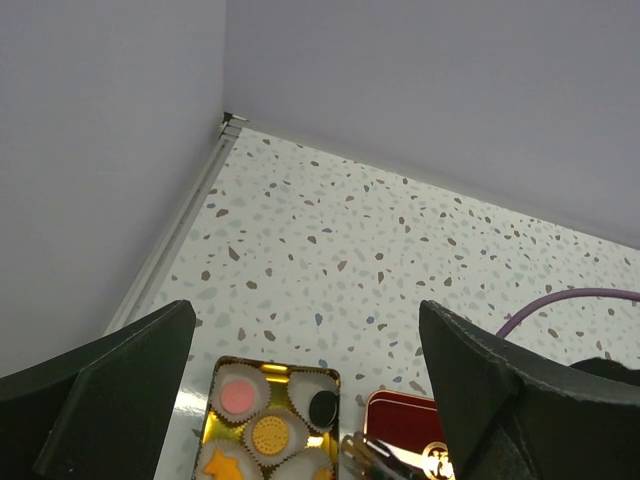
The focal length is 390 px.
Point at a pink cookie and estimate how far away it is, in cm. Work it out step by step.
Location: (238, 394)
Edges: (220, 397), (254, 397)
Size in pixels = 254 - 220 = 34 px
Actual size ~ 4.5 cm
Depth = focal length * actual size / size in pixels = 390 * 4.5 / 34 = 51.6 cm
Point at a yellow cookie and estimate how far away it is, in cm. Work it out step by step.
Location: (270, 435)
Edges: (252, 435), (288, 435)
Size in pixels = 288 - 252 = 36 px
Actual size ~ 4.6 cm
Depth = focal length * actual size / size in pixels = 390 * 4.6 / 36 = 49.8 cm
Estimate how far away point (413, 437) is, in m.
0.559
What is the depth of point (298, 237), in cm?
72.0
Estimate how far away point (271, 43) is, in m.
0.740
